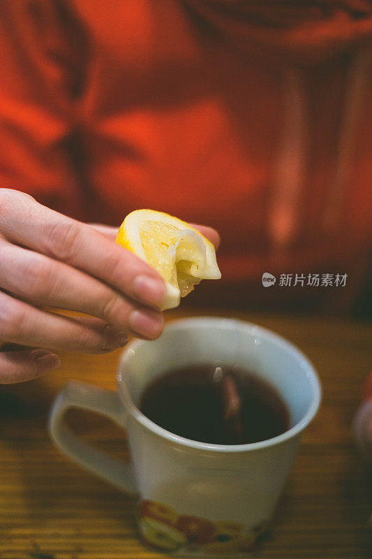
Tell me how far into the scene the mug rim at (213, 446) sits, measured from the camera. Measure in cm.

27.5 centimeters

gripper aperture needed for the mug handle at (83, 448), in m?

0.033 meters

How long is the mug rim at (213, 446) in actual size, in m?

0.087 meters

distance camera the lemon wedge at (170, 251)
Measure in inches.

10.6 inches

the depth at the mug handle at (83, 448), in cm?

32.3 centimeters

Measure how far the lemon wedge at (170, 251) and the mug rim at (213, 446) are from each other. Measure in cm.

7.9 centimeters

